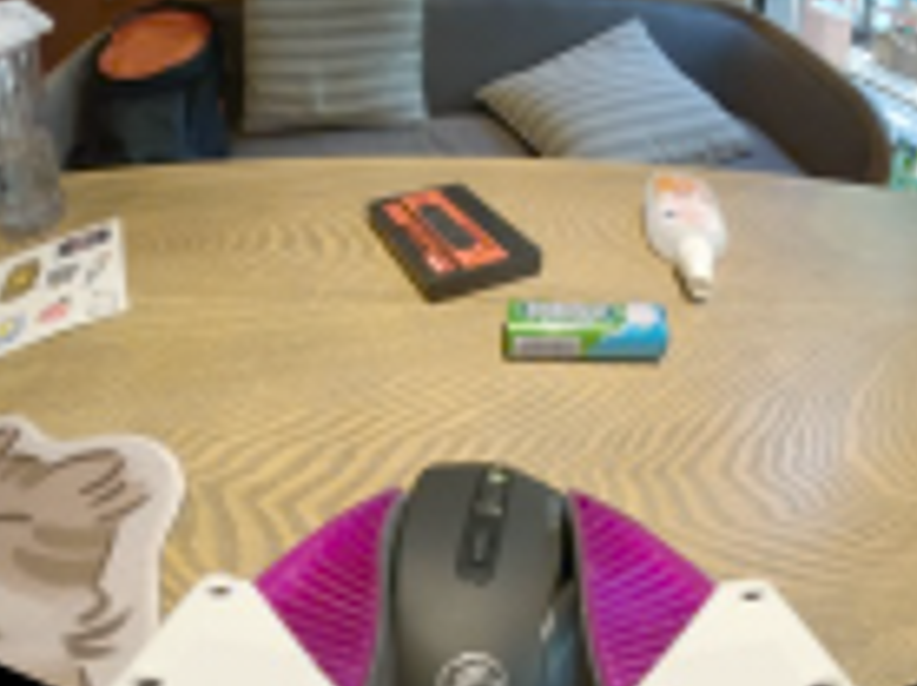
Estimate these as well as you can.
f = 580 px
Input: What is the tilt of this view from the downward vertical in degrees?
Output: 50
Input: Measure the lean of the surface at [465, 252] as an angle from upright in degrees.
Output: 87
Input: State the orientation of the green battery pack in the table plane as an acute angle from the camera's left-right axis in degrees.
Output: 5
